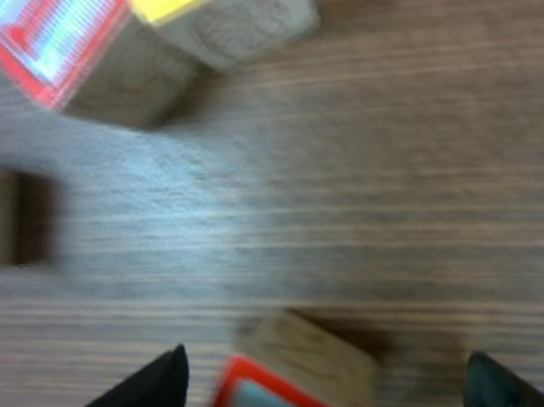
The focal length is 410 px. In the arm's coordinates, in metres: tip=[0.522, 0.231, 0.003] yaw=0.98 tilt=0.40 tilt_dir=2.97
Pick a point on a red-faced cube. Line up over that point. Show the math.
Red-faced cube: pixel (290, 405)
Where the gripper would land: (325, 371)
Gap right in the picture ≈ -0.003 m
Gap up in the picture ≈ 0.001 m
Picture right, in the arm's axes = (cos(yaw), sin(yaw)) = (cos(0.98), sin(0.98)) = (0.557, 0.830)
Picture up, in the arm's axes = (-sin(yaw), cos(yaw)) = (-0.830, 0.557)
Move = gap right × picture right + gap up × picture up = -0.003 × (0.557, 0.830) + 0.001 × (-0.830, 0.557) = (-0.003, -0.002) m
Target = tip + move = (0.522, 0.231) + (-0.003, -0.002) = (0.519, 0.229) m
Distance to move = √((-0.003)² + (-0.002)²) = 0.004 m
Lined up to begin with (within 0.02 m)? 0.004 < 0.02, so yes
